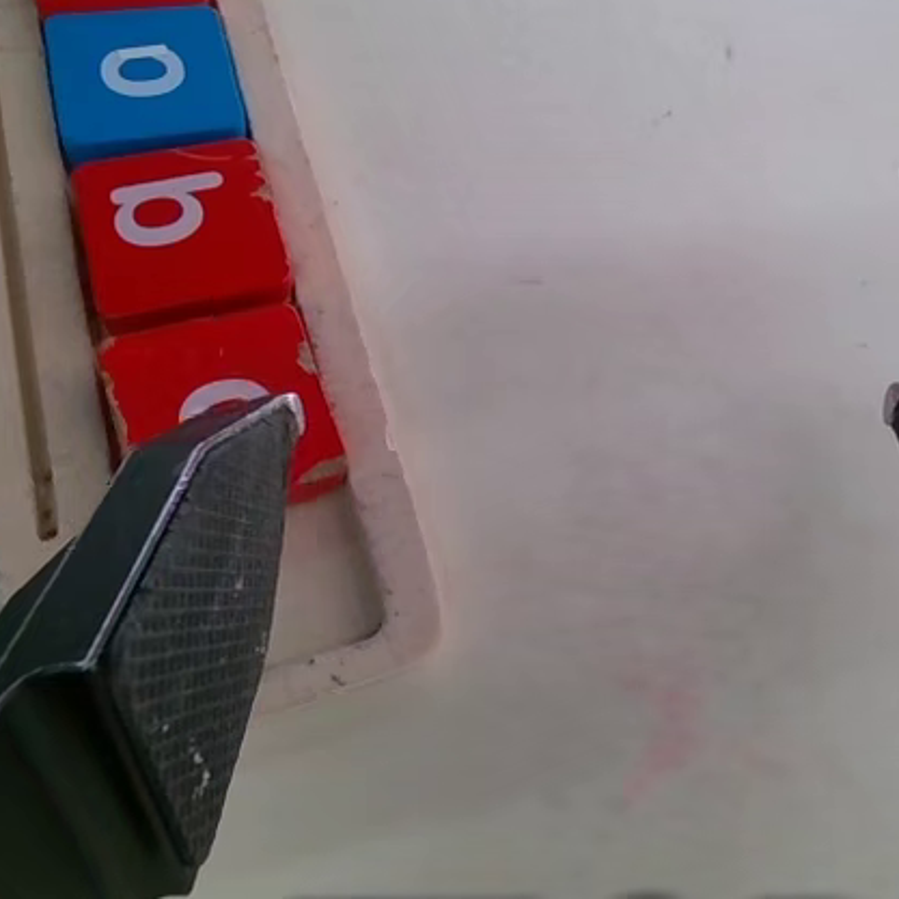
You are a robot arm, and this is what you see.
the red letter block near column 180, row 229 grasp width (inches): 1.2
